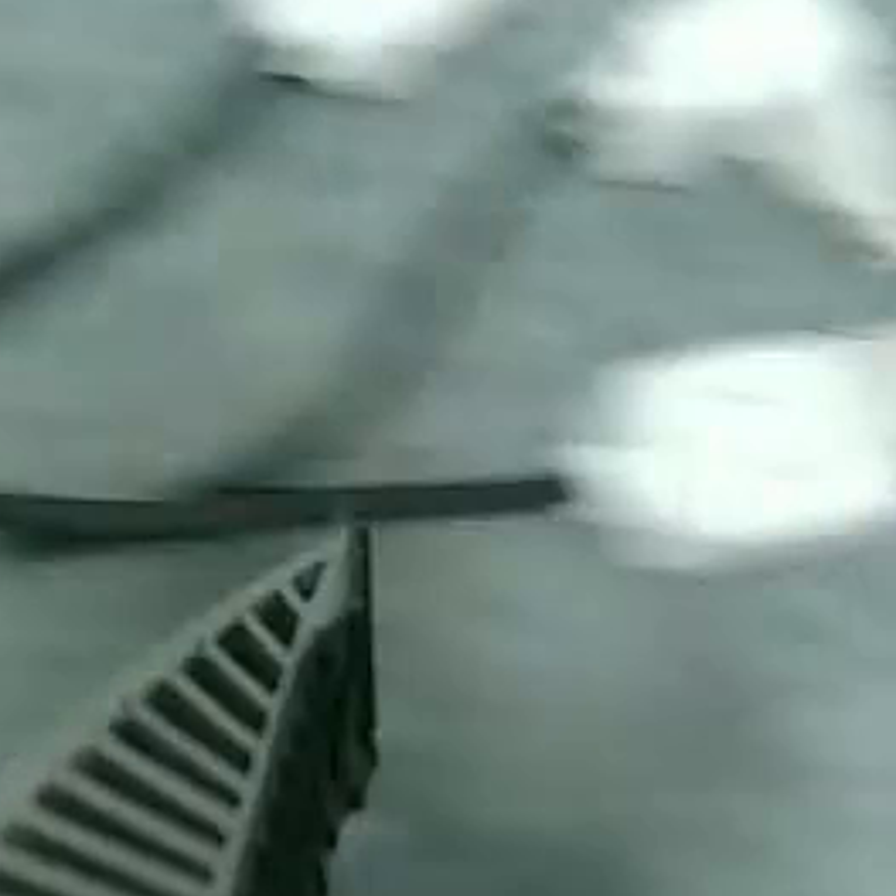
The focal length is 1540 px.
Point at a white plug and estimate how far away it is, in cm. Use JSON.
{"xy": [744, 451], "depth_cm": 19.6}
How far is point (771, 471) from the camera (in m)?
0.197
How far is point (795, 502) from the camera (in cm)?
19.8
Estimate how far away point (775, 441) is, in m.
0.199
